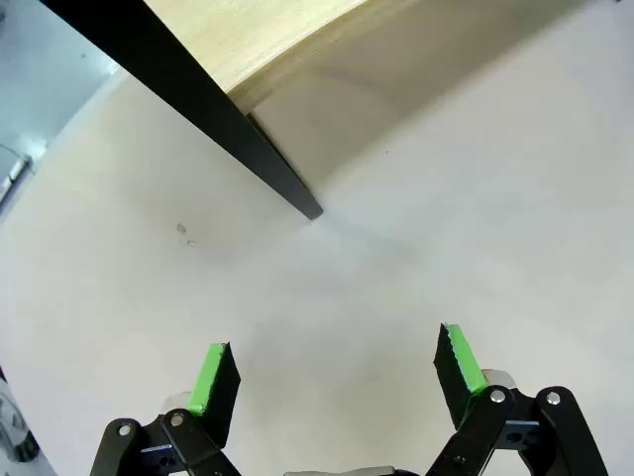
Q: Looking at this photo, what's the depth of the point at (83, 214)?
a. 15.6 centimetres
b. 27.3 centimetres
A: b. 27.3 centimetres
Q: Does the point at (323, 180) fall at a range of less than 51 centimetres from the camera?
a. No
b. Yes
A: b. Yes
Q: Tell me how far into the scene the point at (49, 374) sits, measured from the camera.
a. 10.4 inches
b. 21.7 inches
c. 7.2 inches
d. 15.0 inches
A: a. 10.4 inches
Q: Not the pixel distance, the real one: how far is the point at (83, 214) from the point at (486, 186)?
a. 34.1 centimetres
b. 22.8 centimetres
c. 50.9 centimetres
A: a. 34.1 centimetres
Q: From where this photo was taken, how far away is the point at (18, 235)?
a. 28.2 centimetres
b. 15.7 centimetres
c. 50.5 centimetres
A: a. 28.2 centimetres
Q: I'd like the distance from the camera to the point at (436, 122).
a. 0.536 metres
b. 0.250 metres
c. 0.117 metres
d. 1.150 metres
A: b. 0.250 metres
